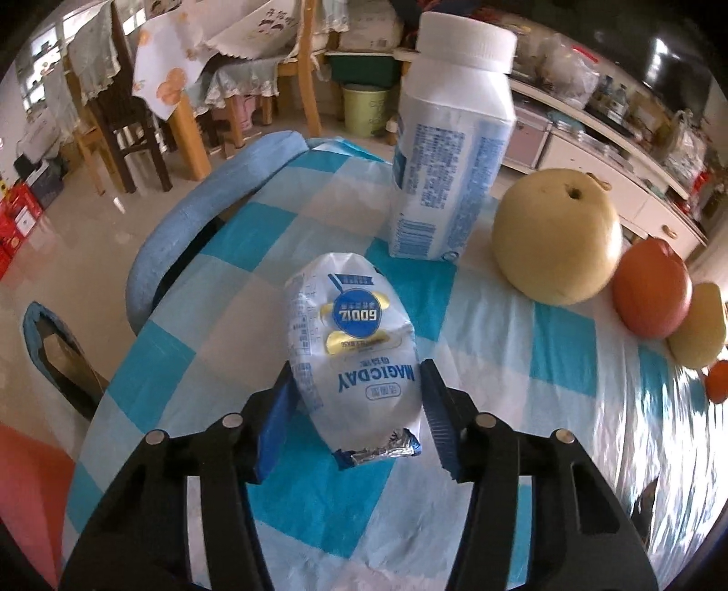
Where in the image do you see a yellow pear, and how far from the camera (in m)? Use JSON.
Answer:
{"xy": [558, 237], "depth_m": 0.110}

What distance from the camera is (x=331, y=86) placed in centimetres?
101.6

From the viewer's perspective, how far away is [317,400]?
0.348 ft

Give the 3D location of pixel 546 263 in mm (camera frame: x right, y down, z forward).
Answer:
(96, -17, 120)

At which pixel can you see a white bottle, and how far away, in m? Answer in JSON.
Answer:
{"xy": [448, 146], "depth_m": 0.097}

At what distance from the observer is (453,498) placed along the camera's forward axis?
9.5 cm

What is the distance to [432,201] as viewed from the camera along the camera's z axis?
0.404ft

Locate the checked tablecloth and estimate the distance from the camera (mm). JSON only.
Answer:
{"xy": [228, 318], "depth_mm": 141}

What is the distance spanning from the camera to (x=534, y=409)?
115 millimetres

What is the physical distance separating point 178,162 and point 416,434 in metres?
1.594

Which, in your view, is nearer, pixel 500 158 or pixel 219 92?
pixel 500 158

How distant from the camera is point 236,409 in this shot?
0.377 feet

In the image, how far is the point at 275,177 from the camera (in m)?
0.213

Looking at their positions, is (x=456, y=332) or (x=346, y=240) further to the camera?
(x=346, y=240)

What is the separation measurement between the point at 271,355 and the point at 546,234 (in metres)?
0.150

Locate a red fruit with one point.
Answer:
[651,291]

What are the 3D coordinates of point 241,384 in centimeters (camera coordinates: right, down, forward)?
(-5.7, 4.2, 12.2)

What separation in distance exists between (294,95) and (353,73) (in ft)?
1.757

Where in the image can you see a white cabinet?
[614, 173]

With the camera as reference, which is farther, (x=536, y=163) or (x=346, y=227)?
(x=536, y=163)

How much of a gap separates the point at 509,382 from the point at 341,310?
94 mm

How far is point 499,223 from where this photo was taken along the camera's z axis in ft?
0.458
